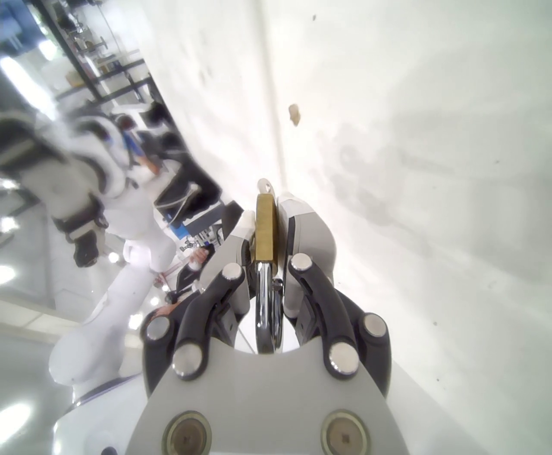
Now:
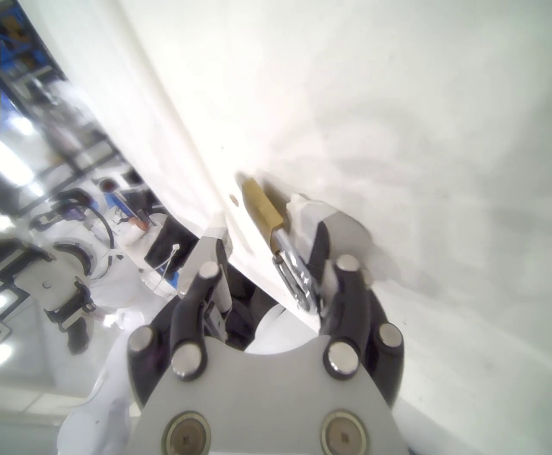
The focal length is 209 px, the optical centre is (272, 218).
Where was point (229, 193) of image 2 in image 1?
[292, 104]
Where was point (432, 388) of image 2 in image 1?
[466, 370]
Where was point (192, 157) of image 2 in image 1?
[253, 52]
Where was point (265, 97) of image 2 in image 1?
out of view
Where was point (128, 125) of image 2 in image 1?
[170, 22]
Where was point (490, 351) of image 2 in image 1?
out of view
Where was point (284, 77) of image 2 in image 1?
out of view
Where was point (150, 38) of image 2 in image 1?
out of view
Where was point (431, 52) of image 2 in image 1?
out of view
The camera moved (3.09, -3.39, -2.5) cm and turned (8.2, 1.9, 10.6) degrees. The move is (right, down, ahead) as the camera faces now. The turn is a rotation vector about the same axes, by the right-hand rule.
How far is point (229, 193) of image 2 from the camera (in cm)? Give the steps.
In image 1: (292, 104)
Lens distortion: small
Corrected for the turn = (292, 104) rotated by (-8.2, -1.9, -10.6) degrees = (267, 139)
Disparity in y = 139 - 193 = -54 px
Pixels from centre = 139 - 218 = -79 px
Depth = (focal length · move down - pixels from centre · move ahead) / disparity = (209 · (-3.39) - (-79) · (-2.5)) / (-54) = (-708.51 - 197.5) / (-54) = -906.01 / (-54) = 16.8 cm
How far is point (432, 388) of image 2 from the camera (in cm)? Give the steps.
In image 1: (466, 370)
Lens distortion: too large to triangulate
Depth by eye ≈ 15.5 cm
